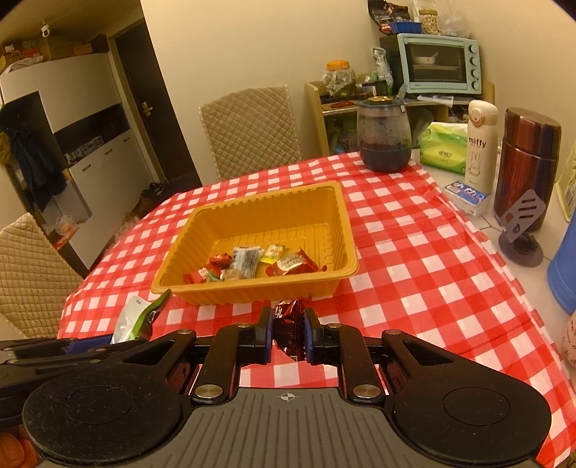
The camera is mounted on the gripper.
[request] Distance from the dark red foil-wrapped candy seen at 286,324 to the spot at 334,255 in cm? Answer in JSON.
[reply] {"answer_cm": 27.5}
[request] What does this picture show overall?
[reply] A black robotic gripper holds a small dark red wrapped item over a table with a checkered cloth, in front of a yellow bin containing a few wrapped items, with a toaster oven and jars in the background.
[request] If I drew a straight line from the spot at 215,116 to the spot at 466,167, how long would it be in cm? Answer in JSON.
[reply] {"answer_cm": 106.2}
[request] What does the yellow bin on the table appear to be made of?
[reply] Smooth, rigid plastic
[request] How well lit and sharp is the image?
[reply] The scene is brightly lit and mostly in clear focus.
